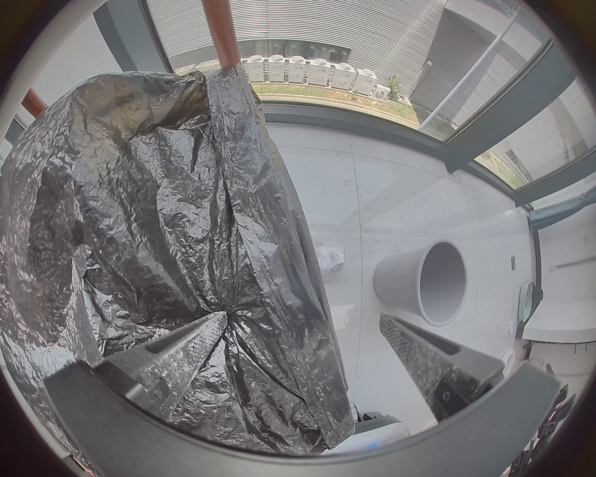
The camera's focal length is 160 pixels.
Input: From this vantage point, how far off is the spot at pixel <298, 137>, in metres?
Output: 0.599 metres
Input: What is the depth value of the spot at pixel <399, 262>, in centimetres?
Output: 40.2 centimetres
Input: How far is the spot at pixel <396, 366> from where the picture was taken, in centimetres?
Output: 48.0 centimetres
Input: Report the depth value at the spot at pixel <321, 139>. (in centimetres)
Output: 61.0 centimetres
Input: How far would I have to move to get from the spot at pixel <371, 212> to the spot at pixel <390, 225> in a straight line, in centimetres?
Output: 9.9 centimetres
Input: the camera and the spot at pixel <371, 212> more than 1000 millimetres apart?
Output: no
